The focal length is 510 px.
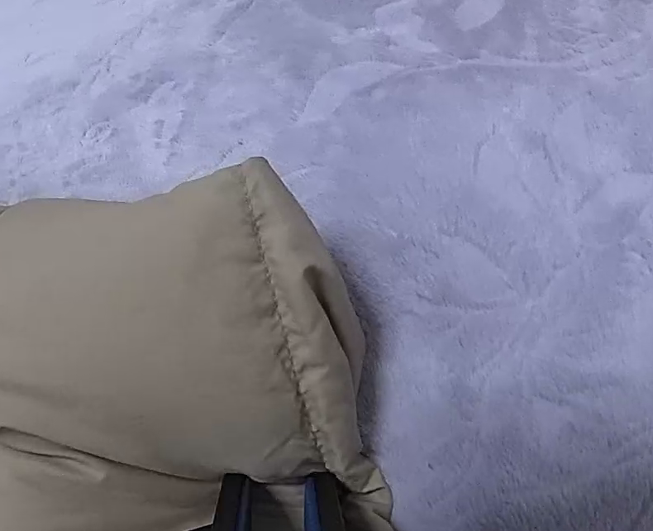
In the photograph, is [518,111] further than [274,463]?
Yes

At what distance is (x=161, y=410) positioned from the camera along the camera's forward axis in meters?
0.10

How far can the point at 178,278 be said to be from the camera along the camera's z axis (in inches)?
3.99

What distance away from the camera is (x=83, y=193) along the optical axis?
177 millimetres

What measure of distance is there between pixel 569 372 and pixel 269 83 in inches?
5.54

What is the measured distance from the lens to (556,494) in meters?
0.09

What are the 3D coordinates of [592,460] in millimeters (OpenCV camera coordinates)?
(60, 40, 95)

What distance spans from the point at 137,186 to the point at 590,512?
16.9 centimetres

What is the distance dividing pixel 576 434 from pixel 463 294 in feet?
0.14

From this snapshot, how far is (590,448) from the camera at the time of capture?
0.317 feet

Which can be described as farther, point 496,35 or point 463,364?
point 496,35

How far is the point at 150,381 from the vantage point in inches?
3.80

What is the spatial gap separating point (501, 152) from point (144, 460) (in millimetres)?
127

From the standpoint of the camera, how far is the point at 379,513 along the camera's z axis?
103 mm

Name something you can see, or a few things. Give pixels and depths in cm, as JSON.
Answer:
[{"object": "bed", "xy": [580, 172], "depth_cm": 13.2}]

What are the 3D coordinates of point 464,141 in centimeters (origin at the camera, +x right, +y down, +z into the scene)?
(4.2, -3.9, 14.8)

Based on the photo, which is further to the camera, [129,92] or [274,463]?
[129,92]

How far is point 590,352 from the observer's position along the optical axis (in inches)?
4.24
